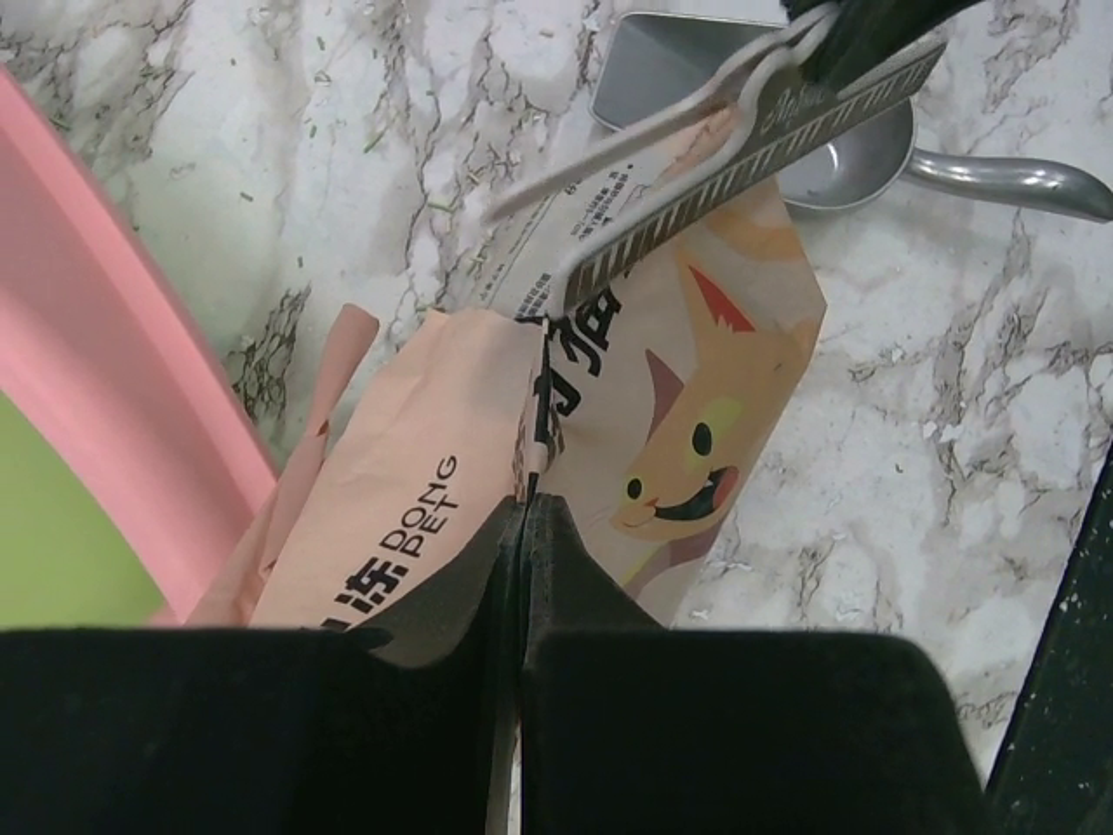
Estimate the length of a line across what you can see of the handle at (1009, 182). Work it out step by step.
Real size ≈ 1.8 cm
Edges: (1006, 203), (1014, 159)
Apparent size = √((1014 − 1006)² + (203 − 159)²) = 45 px
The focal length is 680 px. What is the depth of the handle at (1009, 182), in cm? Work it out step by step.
Distance from the camera = focal length × real size ÷ apparent size = 680 × 1.8 ÷ 45 = 27.2 cm
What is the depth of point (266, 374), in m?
0.311
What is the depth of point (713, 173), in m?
0.153
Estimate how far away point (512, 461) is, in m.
0.167
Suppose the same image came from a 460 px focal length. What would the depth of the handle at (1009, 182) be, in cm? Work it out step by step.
Distance from the camera = focal length × real size ÷ apparent size = 460 × 1.8 ÷ 45 = 18.4 cm
